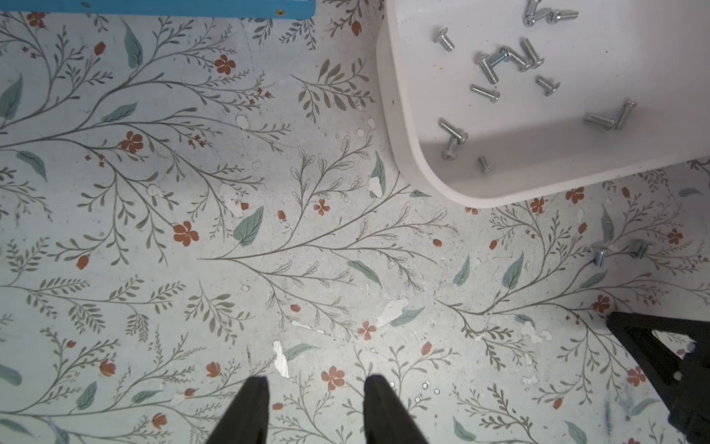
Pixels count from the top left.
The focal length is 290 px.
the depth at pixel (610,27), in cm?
Maybe 27.2 cm.

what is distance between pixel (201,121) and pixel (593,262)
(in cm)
It's about 35.3 cm.

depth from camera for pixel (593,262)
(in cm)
Maybe 28.3 cm.

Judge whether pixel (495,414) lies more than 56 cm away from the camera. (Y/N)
N

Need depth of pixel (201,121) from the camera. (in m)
0.215 m or so.

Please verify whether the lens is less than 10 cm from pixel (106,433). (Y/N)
N

